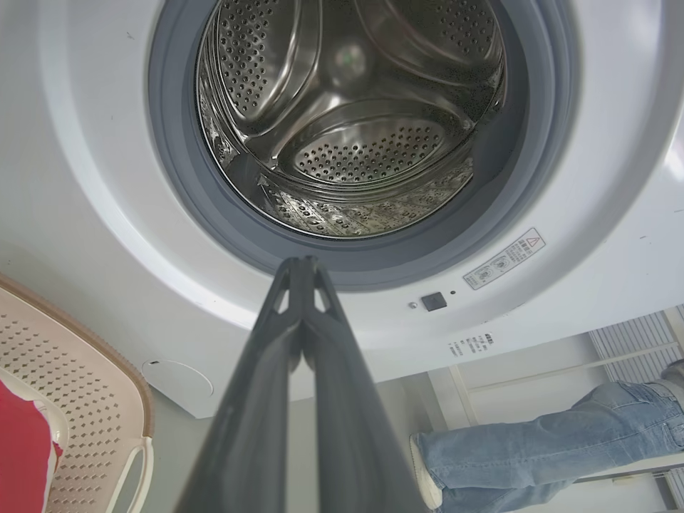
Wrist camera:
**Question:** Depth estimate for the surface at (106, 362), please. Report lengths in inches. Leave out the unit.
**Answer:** 15.1

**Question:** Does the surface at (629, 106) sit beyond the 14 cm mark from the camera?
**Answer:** yes

